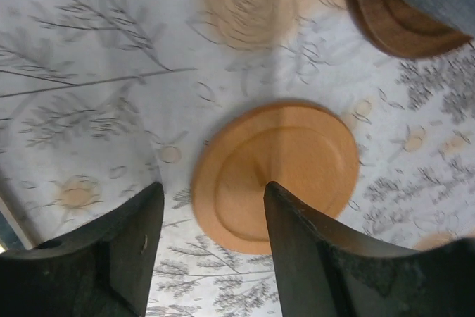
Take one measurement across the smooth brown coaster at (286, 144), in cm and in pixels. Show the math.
Real size ~ 9.1 cm
Edge pixels: (195, 216), (350, 133)
Size in pixels = sqrt((350 - 195)**2 + (216 - 133)**2) = 176 px
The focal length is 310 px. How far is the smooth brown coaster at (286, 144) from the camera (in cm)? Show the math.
Depth = focal length * real size / size in pixels = 310 * 9.1 / 176 = 16.0 cm
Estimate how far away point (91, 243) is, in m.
0.07
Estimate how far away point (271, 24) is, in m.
0.12
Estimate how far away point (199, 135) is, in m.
0.14
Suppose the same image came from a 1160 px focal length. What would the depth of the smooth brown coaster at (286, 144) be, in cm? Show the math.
Depth = focal length * real size / size in pixels = 1160 * 9.1 / 176 = 60.0 cm
